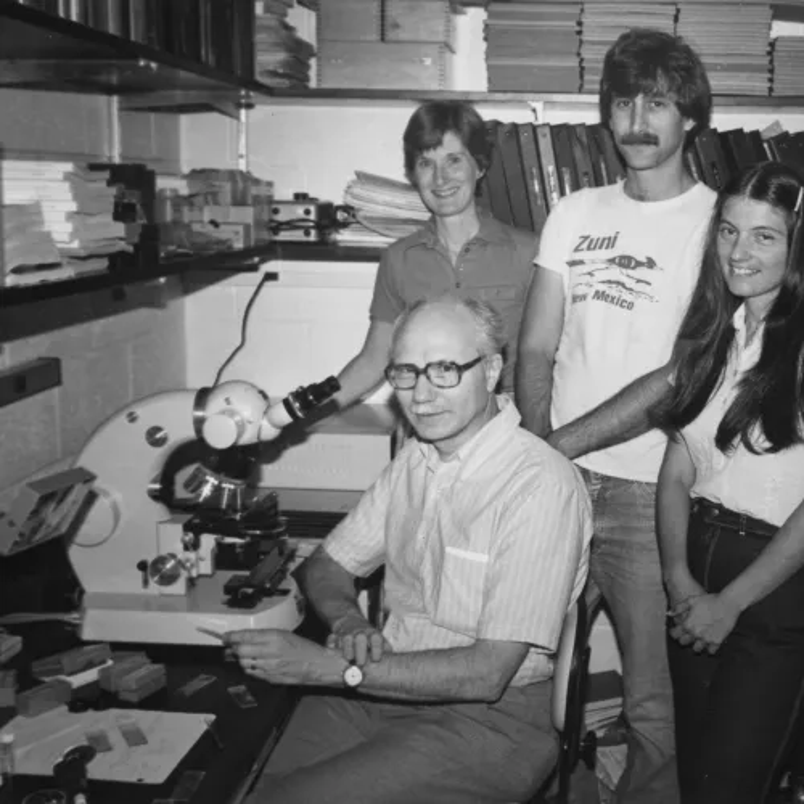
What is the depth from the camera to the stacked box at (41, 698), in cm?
180.1
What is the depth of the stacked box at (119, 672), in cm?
187.3
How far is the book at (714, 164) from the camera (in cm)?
299.2
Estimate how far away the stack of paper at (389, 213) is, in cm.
315.0
